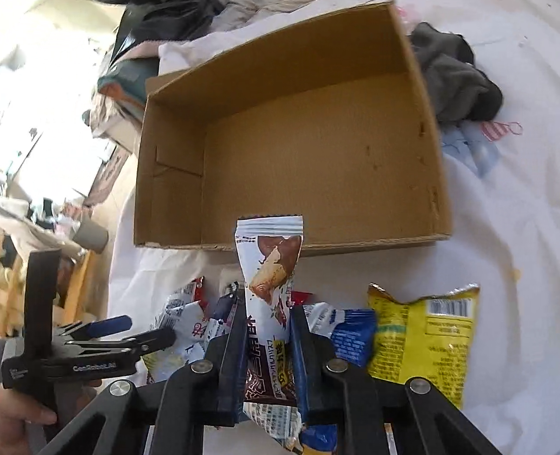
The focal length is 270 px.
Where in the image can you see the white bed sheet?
(545,217)

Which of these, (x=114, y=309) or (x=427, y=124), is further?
(x=114, y=309)

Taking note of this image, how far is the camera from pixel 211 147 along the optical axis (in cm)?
35.2

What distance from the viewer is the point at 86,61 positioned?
2071mm

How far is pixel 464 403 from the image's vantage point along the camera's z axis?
13.1 cm

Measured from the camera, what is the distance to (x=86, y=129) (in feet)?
7.26

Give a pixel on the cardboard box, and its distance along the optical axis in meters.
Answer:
(303, 151), 0.283 meters

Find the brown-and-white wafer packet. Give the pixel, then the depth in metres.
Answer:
[270, 288], 0.103 metres

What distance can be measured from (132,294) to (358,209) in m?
0.33

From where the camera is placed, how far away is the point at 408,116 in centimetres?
23.1

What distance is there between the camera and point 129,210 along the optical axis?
43.6 centimetres

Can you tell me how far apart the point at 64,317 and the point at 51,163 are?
160.0 cm

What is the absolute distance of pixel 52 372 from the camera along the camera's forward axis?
11.9cm

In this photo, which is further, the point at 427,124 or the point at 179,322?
the point at 179,322

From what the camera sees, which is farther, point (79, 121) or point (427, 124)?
point (79, 121)

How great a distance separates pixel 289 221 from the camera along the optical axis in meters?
0.11

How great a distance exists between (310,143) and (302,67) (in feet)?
0.27

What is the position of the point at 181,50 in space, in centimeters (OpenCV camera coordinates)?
(-23.2, -43.4, 52.4)

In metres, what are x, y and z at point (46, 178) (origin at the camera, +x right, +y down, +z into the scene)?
(-2.125, -0.496, 1.774)

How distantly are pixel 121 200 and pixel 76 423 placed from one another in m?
1.99
